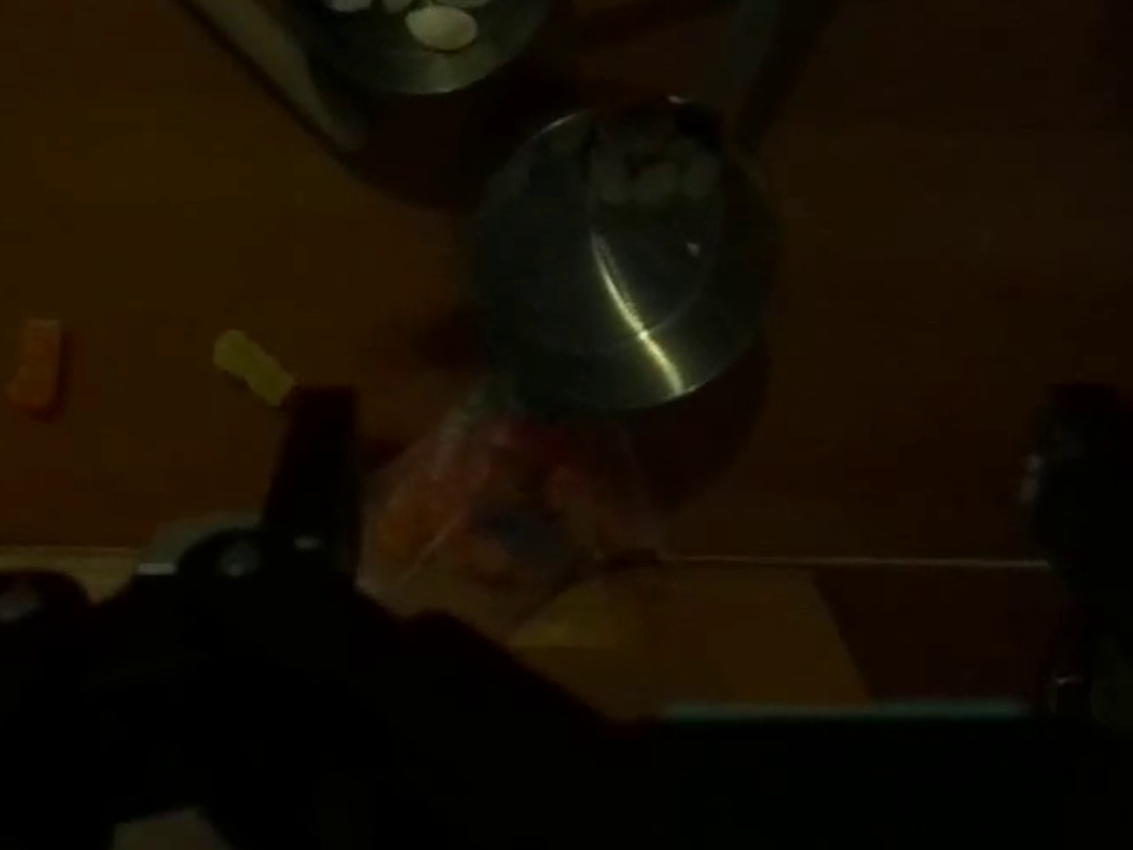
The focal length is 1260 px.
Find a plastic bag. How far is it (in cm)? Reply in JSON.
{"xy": [507, 505], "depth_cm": 37.3}
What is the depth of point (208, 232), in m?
0.363
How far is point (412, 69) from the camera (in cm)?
32.8
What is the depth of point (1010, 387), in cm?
39.8
